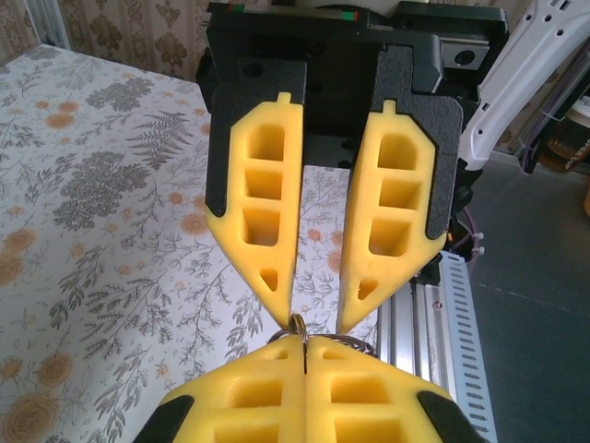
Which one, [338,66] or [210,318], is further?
[210,318]

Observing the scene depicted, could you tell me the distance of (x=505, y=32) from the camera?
11.6 centimetres

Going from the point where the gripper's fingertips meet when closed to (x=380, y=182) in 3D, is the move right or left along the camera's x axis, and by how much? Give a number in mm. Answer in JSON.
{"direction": "right", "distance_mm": 21}

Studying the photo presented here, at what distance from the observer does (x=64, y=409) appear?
319 millimetres

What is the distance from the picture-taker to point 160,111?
2.085ft

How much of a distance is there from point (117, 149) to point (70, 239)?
177mm

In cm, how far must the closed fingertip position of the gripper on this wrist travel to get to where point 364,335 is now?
35.1

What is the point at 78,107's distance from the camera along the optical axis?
601 mm

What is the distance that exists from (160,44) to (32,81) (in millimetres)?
248

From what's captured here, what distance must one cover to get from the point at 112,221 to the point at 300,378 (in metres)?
0.462

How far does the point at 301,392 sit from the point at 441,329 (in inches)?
17.05

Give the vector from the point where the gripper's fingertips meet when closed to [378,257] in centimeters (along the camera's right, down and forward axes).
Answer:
(2.0, -2.5, 0.6)

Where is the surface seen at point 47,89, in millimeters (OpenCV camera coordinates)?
(-436, -231, 618)

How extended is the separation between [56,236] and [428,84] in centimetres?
47.0

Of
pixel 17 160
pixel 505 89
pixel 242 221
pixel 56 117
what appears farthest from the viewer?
pixel 56 117

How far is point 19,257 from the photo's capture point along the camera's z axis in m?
0.406

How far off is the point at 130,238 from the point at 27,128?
0.279 m

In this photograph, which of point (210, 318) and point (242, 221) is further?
point (210, 318)

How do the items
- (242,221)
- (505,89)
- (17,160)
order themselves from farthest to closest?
(17,160) > (505,89) > (242,221)

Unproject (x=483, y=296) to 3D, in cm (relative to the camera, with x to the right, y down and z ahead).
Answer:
(25.6, 10.3, 49.3)

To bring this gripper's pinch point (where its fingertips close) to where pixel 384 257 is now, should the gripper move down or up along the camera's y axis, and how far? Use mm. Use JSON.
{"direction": "up", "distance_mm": 24}

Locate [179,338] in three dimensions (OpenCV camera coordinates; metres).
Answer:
(-0.126, 0.123, 0.379)

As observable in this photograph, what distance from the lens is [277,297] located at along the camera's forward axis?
3.91 inches

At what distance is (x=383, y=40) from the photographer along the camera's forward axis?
0.354 feet

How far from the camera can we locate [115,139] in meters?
0.565

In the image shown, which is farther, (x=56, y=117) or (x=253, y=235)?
(x=56, y=117)

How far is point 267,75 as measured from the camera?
10.9 centimetres
